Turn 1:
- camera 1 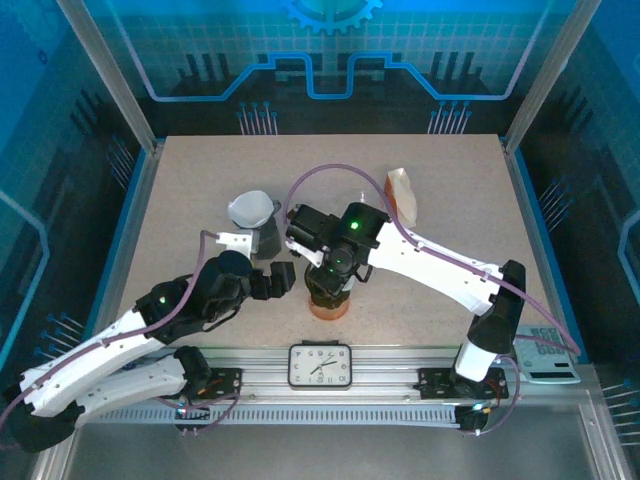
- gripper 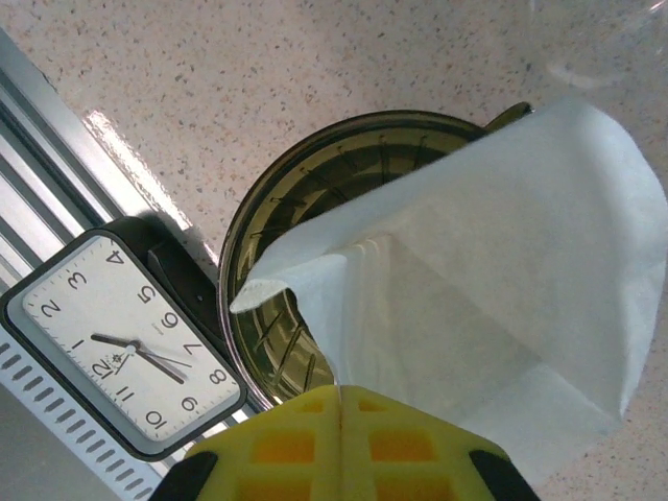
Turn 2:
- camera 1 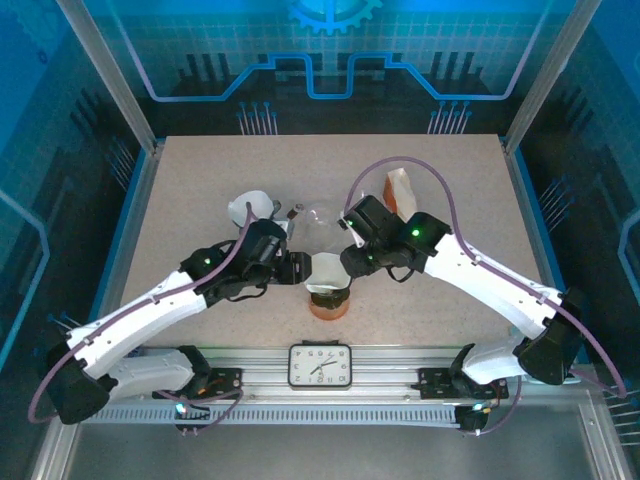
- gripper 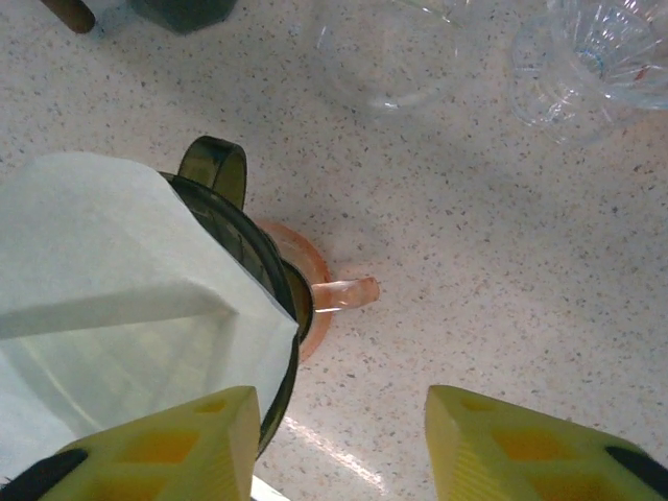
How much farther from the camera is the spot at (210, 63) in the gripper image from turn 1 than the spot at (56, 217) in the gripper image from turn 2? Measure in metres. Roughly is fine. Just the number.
0.13
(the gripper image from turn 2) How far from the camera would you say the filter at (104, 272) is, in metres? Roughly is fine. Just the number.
0.13
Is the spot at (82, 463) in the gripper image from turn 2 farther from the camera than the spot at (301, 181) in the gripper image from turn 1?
No
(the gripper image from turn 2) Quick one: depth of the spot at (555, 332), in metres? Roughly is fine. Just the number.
0.27
